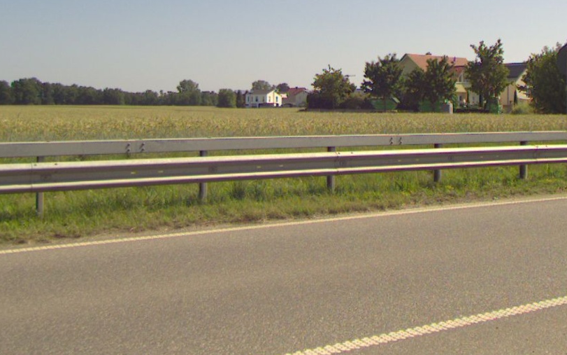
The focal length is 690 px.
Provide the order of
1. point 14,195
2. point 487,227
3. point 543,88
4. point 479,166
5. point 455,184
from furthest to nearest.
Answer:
point 543,88, point 479,166, point 455,184, point 14,195, point 487,227

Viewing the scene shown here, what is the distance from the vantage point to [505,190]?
10267 mm

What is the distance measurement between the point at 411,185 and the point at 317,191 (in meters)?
1.38

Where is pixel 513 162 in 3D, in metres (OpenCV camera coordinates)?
(4.06, -0.27, 12.21)

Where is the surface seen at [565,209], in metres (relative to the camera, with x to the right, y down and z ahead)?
(3.56, 0.38, 8.82)

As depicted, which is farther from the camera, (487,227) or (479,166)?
(479,166)

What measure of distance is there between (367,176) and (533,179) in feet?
9.09

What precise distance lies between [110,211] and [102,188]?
2012 millimetres

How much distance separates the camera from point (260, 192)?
29.5 feet

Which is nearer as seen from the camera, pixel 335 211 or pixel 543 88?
pixel 335 211

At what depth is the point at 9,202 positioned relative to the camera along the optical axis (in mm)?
8003

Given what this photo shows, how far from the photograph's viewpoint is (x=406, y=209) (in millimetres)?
8546

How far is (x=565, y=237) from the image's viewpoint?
719cm

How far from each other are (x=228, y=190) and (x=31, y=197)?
8.55 ft

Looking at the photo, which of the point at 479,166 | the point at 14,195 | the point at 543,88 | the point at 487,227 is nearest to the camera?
the point at 487,227

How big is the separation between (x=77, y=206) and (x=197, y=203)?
1371 mm

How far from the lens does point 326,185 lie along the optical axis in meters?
9.59

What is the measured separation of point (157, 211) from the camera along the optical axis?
25.9 ft

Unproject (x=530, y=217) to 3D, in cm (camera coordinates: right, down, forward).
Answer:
(289, 44, 821)

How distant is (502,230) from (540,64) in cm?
6547

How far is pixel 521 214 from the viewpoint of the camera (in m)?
8.37

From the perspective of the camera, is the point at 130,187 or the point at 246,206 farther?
the point at 130,187

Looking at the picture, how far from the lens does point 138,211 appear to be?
25.4ft
